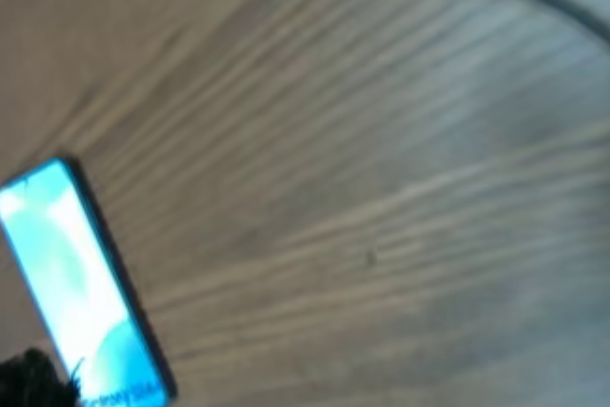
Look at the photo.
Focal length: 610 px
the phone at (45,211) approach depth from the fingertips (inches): 9
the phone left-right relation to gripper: left
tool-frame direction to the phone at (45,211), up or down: down
